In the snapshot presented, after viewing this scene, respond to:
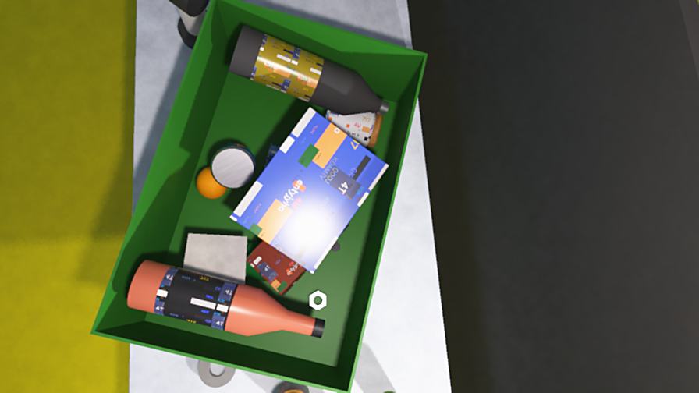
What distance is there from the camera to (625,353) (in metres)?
0.52

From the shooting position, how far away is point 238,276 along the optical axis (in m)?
0.78

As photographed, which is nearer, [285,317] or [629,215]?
[629,215]

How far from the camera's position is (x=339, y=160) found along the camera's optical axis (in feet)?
2.52

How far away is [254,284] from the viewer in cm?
90.4

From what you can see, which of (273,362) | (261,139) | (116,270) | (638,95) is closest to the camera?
(638,95)

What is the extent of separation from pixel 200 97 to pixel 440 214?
661mm

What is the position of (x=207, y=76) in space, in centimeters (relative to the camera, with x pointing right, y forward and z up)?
(-27.6, 85.6, 23.4)

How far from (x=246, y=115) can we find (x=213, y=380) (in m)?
0.55

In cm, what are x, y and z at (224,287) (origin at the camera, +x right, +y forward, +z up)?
(-19.6, 69.1, -14.2)

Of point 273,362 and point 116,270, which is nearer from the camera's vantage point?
point 116,270

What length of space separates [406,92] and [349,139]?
241 millimetres

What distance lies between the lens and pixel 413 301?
3.069 ft

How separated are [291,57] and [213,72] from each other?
0.19 meters

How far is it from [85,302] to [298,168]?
3.875 ft

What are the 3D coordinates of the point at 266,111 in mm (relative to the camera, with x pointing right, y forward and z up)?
(-185, 982, 190)

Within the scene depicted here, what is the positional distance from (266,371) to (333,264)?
29.7cm

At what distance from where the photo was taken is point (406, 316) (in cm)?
92.7

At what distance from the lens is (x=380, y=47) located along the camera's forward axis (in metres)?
0.82

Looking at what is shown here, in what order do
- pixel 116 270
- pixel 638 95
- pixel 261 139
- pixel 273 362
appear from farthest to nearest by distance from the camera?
pixel 261 139 → pixel 273 362 → pixel 116 270 → pixel 638 95

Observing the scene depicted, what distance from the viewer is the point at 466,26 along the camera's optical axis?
36.72 inches

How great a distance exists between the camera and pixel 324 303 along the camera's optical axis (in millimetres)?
895

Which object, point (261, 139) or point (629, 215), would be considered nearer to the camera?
point (629, 215)
